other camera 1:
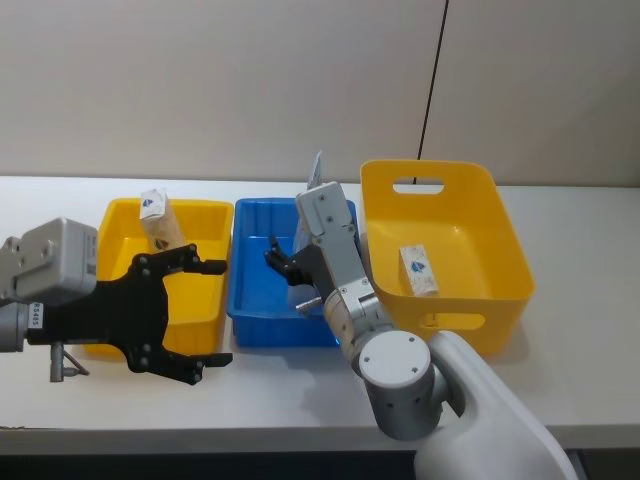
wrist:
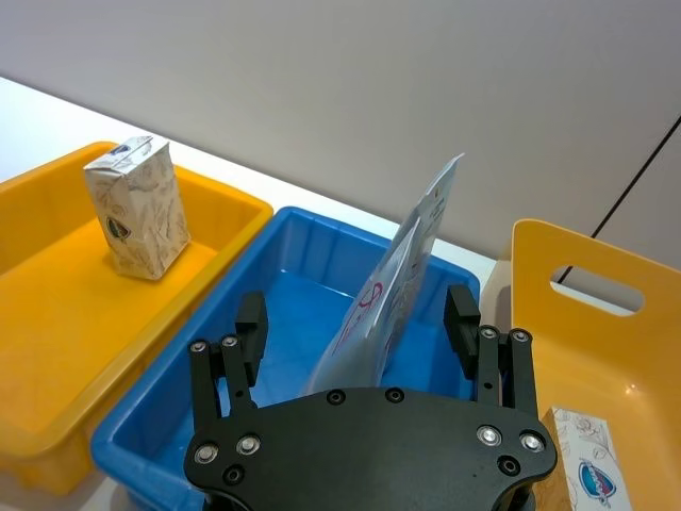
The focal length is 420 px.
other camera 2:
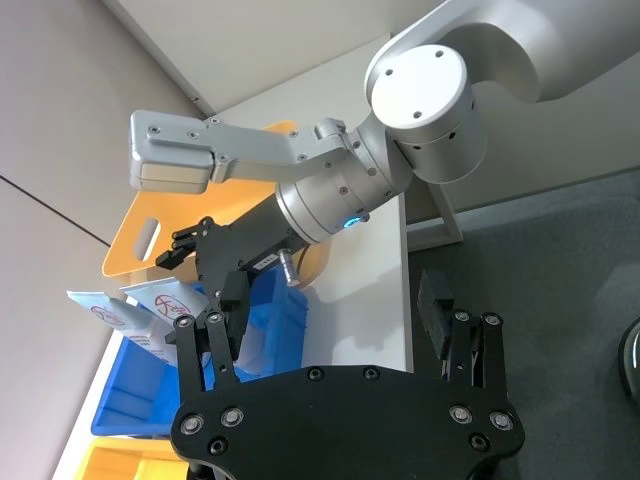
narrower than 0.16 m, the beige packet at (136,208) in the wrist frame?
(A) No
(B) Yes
B
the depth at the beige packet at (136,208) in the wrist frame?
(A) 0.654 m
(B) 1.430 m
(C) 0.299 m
C
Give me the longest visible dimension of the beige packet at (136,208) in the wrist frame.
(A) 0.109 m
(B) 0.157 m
A
